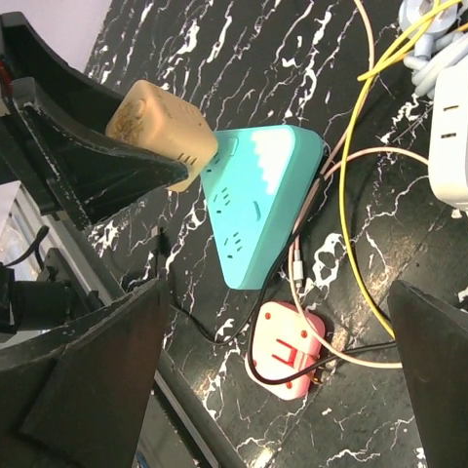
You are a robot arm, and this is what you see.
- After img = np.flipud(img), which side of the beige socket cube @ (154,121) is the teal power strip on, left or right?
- Right.
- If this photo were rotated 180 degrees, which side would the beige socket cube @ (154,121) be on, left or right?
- Right.
